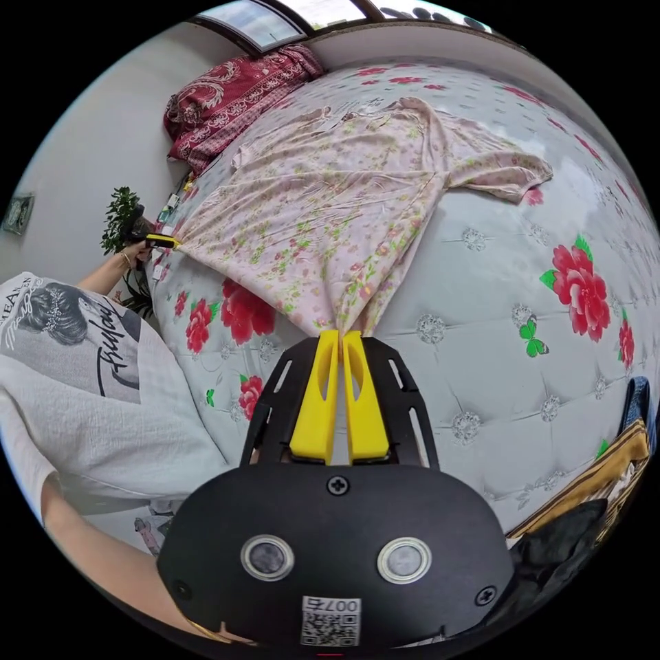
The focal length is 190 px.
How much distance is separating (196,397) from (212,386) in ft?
0.265

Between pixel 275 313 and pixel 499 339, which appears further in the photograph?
pixel 275 313

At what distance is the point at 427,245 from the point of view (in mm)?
218

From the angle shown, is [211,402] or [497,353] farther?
[211,402]

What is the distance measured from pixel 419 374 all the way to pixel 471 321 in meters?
0.087

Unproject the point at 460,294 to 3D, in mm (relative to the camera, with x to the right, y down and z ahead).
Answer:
(155, -50, 195)

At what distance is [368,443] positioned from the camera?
6.1 cm

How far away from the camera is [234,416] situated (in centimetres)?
30.5

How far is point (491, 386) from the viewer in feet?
0.547

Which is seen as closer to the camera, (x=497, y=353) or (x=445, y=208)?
(x=497, y=353)

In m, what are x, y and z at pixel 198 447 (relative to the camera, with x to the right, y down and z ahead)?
(-0.270, 0.225, 0.297)

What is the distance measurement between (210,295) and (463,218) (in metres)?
0.506

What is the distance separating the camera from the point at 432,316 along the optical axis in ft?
0.679

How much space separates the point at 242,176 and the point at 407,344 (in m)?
0.686

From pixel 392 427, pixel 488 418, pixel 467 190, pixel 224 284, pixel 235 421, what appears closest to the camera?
pixel 392 427

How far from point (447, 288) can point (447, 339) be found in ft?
0.203

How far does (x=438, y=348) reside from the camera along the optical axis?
19.9 centimetres

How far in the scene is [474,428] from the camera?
16.8 centimetres

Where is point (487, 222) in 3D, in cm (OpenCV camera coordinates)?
(21.6, -15.7, 18.4)

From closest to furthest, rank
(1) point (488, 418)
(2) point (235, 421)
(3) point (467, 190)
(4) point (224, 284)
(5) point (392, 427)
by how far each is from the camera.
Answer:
1. (5) point (392, 427)
2. (1) point (488, 418)
3. (3) point (467, 190)
4. (2) point (235, 421)
5. (4) point (224, 284)

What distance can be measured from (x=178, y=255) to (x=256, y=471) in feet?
2.709

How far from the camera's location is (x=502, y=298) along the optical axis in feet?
0.567

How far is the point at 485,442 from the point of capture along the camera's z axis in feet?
0.518
